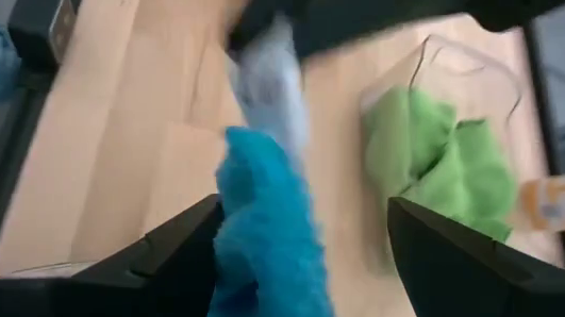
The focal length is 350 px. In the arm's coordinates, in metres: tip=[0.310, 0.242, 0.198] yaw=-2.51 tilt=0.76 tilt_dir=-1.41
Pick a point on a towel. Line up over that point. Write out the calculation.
Towel: pixel (435, 162)
Going straight down, the gripper lands at: (192, 236)
Gap right in the picture ≈ 0.237 m
Gap up in the picture ≈ 0.080 m
Picture right, in the arm's axes = (cos(yaw), sin(yaw)) = (cos(-2.51), sin(-2.51)) = (-0.807, -0.590)
Picture up, in the arm's axes = (-sin(yaw), cos(yaw)) = (0.590, -0.807)
Move = gap right × picture right + gap up × picture up = 0.237 × (-0.807, -0.590) + 0.080 × (0.590, -0.807) = (-0.144, -0.204) m
Goal = tip + move = (0.310, 0.242) + (-0.144, -0.204) = (0.166, 0.038) m
Distance to move = √((-0.144)² + (-0.204)²) = 0.250 m
Lined up before the move (within 0.02 m)? 0.250 ≥ 0.02, so no
